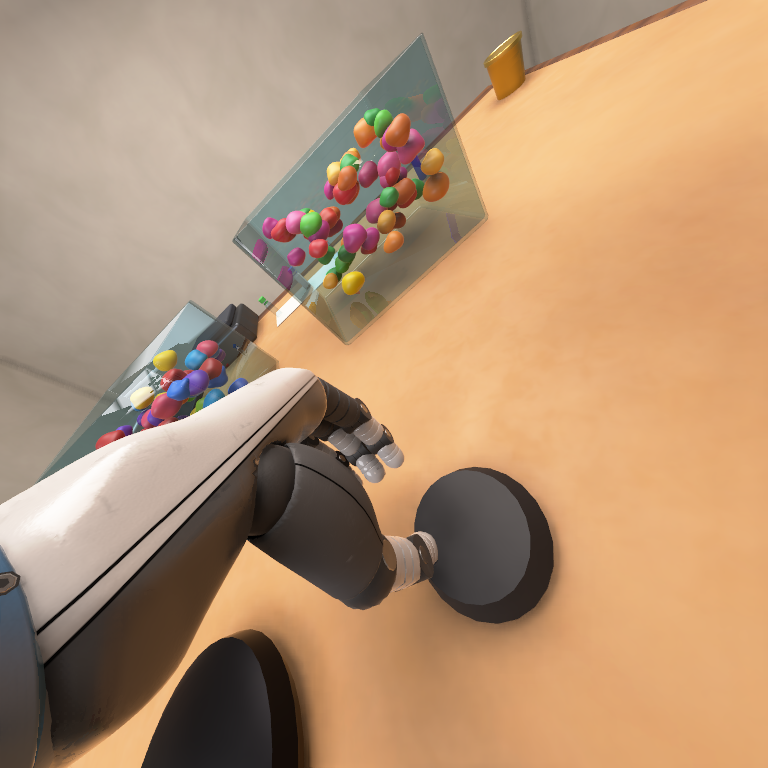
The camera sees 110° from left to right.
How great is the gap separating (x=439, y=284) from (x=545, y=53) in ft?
9.812

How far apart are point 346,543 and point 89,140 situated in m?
2.790

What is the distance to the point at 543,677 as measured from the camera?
16.5 centimetres

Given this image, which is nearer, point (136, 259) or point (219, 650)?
point (219, 650)

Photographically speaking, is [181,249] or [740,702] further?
[181,249]

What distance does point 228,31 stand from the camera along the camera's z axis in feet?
5.132

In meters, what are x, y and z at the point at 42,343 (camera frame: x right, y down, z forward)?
(-2.680, -0.318, 2.112)

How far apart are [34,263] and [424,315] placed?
9.619 feet

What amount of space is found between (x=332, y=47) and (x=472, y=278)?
2440 mm

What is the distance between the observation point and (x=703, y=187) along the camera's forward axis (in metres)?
0.270

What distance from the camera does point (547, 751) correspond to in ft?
0.493

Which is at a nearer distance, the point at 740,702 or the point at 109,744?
the point at 740,702

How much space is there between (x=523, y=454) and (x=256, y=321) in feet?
3.256

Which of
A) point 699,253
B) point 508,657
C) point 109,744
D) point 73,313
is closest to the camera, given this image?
point 508,657

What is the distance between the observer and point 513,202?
449mm

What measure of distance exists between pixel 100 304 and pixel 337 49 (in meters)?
2.474

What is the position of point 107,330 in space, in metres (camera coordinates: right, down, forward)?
(-2.261, -0.438, 2.201)

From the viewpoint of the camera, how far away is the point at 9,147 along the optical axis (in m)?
1.549

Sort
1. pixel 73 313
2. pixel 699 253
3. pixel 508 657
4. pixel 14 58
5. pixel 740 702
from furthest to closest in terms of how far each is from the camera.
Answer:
1. pixel 73 313
2. pixel 14 58
3. pixel 699 253
4. pixel 508 657
5. pixel 740 702

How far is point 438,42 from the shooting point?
1870 millimetres

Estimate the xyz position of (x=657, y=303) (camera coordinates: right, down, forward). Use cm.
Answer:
(24.2, -7.1, 23.8)

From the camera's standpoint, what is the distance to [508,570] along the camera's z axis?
17.8cm

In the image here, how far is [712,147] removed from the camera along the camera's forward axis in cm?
28.7
